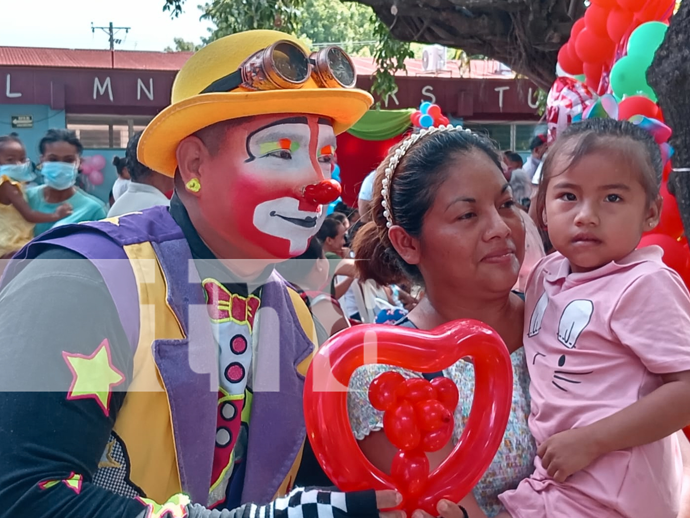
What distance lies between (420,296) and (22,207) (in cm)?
368

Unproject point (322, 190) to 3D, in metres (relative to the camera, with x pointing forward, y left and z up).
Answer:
(1.71, 0.05, 0.16)

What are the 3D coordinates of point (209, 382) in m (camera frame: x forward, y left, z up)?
(1.58, 0.29, -0.26)

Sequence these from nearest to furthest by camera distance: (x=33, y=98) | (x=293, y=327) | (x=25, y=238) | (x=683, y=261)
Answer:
(x=293, y=327), (x=683, y=261), (x=25, y=238), (x=33, y=98)

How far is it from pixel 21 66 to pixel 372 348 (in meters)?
14.4

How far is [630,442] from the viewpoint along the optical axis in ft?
5.03

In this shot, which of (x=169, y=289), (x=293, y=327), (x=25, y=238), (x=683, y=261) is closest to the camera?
(x=169, y=289)

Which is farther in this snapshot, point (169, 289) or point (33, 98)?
point (33, 98)

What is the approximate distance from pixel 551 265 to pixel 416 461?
74 centimetres

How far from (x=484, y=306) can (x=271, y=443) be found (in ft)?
2.01

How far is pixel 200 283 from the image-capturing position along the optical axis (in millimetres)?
1672

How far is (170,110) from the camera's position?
169 centimetres

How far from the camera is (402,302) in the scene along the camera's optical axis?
5.59 metres

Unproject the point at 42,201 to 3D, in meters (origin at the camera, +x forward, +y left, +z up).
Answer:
(5.04, 2.04, 0.39)

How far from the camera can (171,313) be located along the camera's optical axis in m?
1.57

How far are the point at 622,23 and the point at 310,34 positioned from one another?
26.0 meters

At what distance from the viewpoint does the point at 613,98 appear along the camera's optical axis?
3.49m

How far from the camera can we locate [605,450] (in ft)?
5.05

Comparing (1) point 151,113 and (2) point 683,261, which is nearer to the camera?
(2) point 683,261

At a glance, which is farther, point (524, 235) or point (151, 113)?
point (151, 113)

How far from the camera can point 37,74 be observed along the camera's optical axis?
14073 millimetres

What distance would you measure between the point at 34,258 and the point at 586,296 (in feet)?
3.92

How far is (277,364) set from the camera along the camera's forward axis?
1.77m
